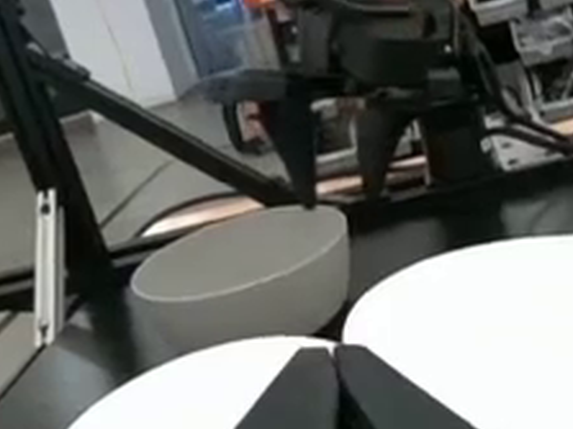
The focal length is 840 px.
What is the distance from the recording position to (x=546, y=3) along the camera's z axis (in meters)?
2.415

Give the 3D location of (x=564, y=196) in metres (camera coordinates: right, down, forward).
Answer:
(0.236, -0.015, 0.722)

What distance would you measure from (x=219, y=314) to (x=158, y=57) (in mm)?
5144

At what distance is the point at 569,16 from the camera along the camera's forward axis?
2.594 metres

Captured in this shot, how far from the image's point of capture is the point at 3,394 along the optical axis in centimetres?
65.6

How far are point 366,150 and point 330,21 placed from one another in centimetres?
11.3

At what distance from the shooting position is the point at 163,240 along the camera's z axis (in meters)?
0.887

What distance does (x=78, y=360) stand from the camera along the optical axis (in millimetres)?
675

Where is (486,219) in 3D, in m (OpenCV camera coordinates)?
(0.170, 0.005, 0.721)

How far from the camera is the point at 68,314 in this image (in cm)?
78.8

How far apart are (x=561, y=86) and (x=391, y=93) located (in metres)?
2.422

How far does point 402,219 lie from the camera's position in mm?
780

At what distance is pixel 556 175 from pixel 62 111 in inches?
19.59

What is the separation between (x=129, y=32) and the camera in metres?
5.465

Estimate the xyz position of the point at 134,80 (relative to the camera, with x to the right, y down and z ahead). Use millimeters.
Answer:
(-1022, -889, 5533)

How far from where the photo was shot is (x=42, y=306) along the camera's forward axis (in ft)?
2.508

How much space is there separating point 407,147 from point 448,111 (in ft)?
0.298
